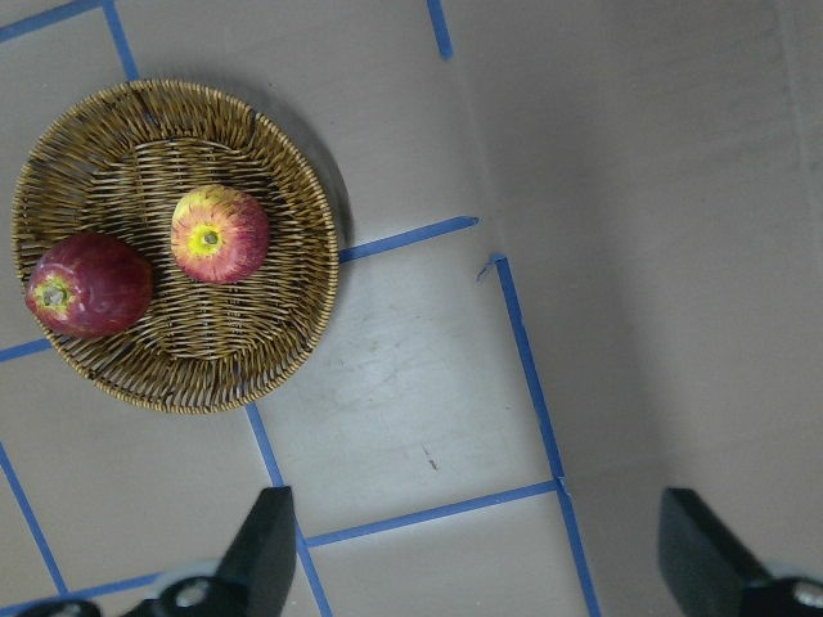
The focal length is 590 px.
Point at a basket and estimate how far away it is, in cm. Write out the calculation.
Position in the image: (109, 170)
Opposite edges: (100, 93), (253, 399)
Size in the image = sqrt((253 - 100)^2 + (399 - 93)^2) = 342 px
True size: about 24.8 cm
Distance from the camera = focal length * true size / size in the image = 590 * 24.8 / 342 = 42.8 cm
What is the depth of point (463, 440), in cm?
50.2
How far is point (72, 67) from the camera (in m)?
0.456
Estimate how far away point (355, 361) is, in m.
0.493
